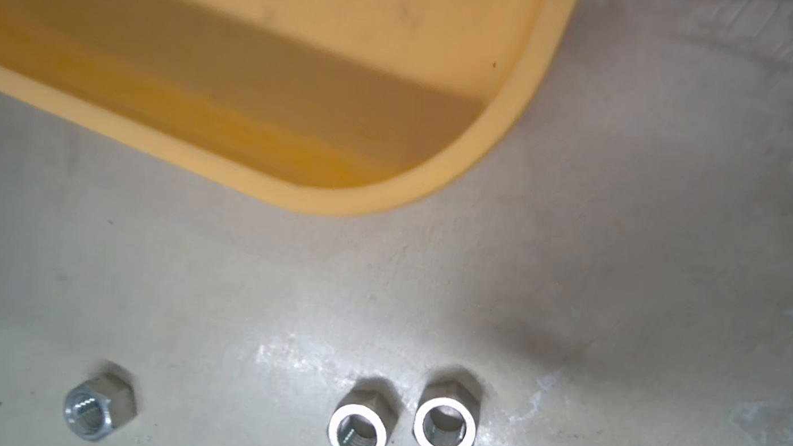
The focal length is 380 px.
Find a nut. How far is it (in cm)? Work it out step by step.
Pixel: (100, 407)
Opposite edges: (84, 382), (114, 430)
Size in the image = √((114 − 84)² + (430 − 382)²) = 57 px
True size ≈ 2.4 cm
Depth = focal length × true size ÷ size in the image = 380 × 2.4 ÷ 57 = 16.0 cm
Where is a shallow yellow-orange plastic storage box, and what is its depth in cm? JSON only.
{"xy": [324, 69], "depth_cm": 14.5}
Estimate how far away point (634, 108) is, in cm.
13.4
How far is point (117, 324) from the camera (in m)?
0.178
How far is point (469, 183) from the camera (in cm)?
14.6
